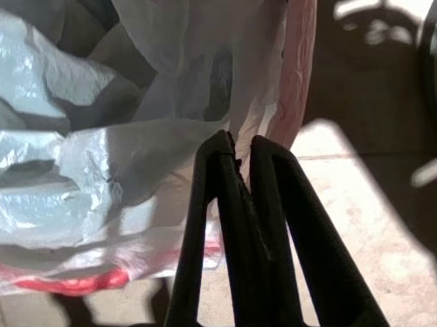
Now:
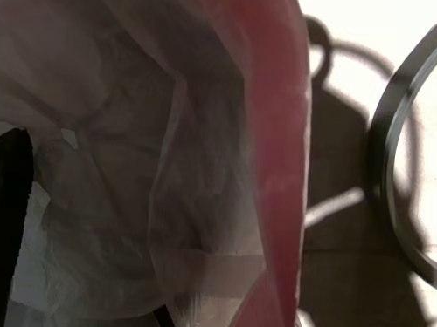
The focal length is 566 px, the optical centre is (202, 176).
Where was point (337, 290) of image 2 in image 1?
[402, 191]
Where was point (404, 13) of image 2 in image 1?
out of view
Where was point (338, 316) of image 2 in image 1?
[405, 216]
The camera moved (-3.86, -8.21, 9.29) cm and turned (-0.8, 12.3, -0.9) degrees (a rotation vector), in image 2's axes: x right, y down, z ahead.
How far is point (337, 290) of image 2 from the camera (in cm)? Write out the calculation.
Same point in image 1: (402, 191)
Lens distortion: small
With the camera's turn undone = (402, 191) rotated by (0.8, -12.3, 0.9) degrees = (273, 185)
Parallax in y = 185 − 290 = -105 px
Pixels from centre = 185 − 176 = 9 px
Depth = (focal length × move down − pixels from centre × move ahead) ÷ parallax = (566 × (-8.21) − 9 × 9.29) ÷ (-105) = (-4646.86 − 83.61) ÷ (-105) = -4730.47 ÷ (-105) = 45.1 cm
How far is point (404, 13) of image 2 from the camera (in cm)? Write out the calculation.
Same point in image 1: out of view, so can't triangulate
Depth by eye ≈ 36.1 cm
